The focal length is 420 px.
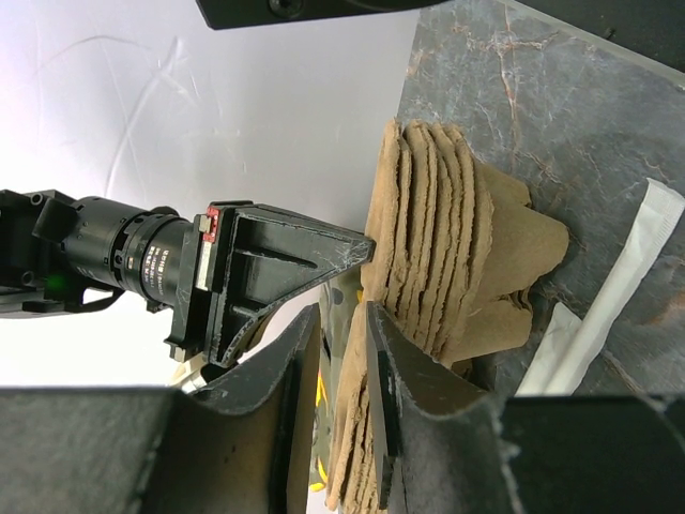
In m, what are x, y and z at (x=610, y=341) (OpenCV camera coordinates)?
(0.099, 0.031, 0.157)

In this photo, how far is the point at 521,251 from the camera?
0.160 m

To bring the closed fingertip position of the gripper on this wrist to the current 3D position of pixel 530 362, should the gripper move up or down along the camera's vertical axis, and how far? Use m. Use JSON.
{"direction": "down", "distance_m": 0.031}

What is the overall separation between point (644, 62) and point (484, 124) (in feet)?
0.323

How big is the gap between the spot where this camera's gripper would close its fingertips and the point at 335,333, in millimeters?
289

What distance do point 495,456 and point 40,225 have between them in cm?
31.1

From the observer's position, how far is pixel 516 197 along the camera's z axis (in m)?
0.192

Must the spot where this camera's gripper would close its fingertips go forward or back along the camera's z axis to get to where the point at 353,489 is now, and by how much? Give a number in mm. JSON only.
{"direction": "forward", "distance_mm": 43}

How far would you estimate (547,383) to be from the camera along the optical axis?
7.40 inches

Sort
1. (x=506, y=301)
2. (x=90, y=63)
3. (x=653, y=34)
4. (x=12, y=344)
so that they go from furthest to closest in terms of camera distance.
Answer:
1. (x=12, y=344)
2. (x=90, y=63)
3. (x=506, y=301)
4. (x=653, y=34)

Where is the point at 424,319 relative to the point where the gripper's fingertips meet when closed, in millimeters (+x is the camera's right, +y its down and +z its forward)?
(29, 3, 0)

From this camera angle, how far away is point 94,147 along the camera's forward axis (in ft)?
1.264

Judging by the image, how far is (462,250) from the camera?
14.5cm

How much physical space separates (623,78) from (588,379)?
115 mm

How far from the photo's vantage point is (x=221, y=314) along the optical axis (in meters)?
0.243

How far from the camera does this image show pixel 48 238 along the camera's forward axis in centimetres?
26.7

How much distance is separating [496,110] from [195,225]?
0.583 ft

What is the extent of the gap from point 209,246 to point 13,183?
0.967 feet

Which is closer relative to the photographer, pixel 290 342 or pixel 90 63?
pixel 290 342

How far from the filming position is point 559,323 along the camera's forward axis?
180 millimetres

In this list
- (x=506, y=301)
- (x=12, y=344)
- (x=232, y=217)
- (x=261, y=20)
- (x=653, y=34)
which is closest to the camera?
(x=261, y=20)

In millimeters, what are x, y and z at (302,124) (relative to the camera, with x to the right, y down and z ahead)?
(-45, -130, 409)

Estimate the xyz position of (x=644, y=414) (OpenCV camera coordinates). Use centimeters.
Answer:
(2.4, 1.2, 3.3)

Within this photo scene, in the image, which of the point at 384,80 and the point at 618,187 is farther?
the point at 384,80

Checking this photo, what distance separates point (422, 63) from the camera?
0.316 meters

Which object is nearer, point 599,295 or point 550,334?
point 599,295

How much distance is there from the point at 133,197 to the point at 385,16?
30.0cm
